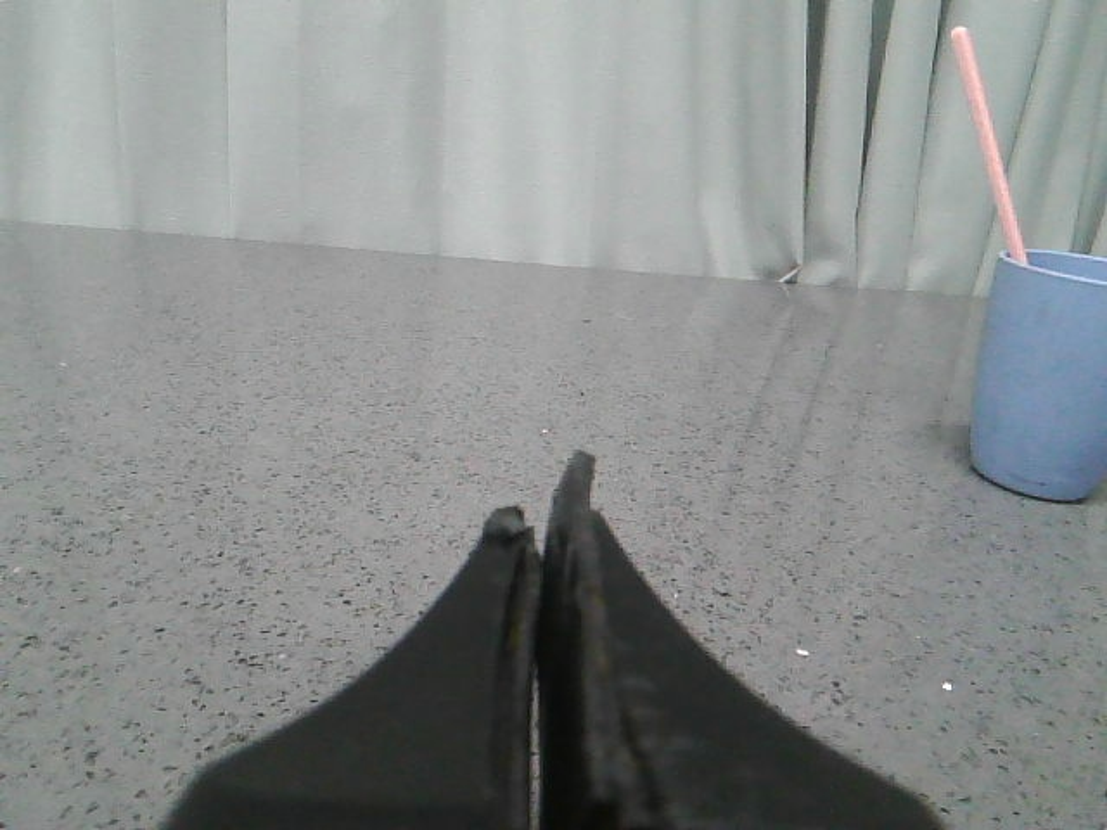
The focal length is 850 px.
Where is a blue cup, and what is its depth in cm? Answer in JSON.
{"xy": [1040, 405], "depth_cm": 38.0}
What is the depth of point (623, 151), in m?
0.758
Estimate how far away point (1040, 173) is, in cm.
80.3
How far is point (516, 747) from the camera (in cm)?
7.1
